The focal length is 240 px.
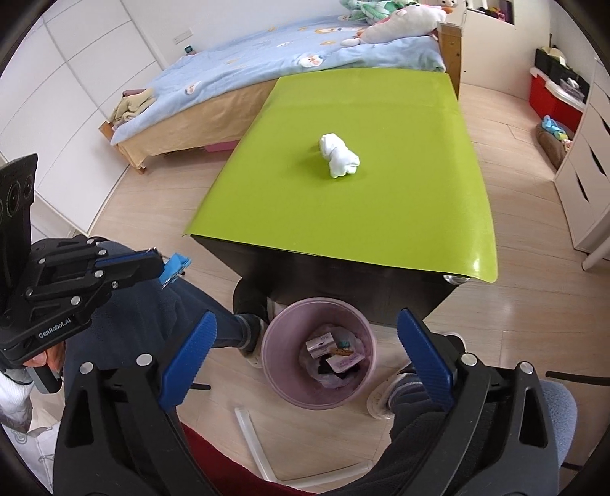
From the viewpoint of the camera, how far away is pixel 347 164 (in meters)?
0.293

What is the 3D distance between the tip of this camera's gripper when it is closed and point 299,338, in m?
0.444

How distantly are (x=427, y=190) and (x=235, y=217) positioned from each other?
0.274 metres

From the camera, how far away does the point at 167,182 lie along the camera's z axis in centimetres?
121.7

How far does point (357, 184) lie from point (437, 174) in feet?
0.394

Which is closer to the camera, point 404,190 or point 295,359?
point 404,190

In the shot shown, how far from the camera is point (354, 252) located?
261 mm

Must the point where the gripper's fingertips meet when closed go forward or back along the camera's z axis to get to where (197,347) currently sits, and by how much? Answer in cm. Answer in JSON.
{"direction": "back", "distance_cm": 4.3}

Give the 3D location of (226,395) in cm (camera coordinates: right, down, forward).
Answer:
(-23.1, 43.8, 56.7)

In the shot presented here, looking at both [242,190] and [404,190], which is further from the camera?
[242,190]

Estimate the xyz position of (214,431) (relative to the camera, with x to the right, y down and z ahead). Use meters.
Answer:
(-0.278, 0.564, 0.514)

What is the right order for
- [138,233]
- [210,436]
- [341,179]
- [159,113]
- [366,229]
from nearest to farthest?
1. [366,229]
2. [341,179]
3. [210,436]
4. [159,113]
5. [138,233]

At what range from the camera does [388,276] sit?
26.7cm

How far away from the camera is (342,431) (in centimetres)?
45.3

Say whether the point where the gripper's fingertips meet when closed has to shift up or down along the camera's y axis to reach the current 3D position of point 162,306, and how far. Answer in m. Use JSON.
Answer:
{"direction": "down", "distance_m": 0.044}

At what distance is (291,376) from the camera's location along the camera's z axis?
0.458m

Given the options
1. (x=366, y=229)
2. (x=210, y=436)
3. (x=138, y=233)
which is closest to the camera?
(x=366, y=229)

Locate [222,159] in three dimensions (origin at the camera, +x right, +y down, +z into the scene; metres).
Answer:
(-0.433, -0.466, 1.129)

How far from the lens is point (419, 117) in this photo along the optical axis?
352mm

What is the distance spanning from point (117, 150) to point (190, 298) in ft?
5.295

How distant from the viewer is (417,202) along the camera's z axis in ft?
0.887

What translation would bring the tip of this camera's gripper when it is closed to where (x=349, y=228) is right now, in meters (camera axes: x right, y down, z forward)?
(0.052, -0.059, 0.149)

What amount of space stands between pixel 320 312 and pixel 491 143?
105.2cm

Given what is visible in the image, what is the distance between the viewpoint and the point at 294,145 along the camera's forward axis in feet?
1.263

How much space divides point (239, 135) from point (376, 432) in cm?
114.5

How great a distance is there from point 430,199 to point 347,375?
44.6 cm

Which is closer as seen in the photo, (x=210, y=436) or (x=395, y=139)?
(x=395, y=139)
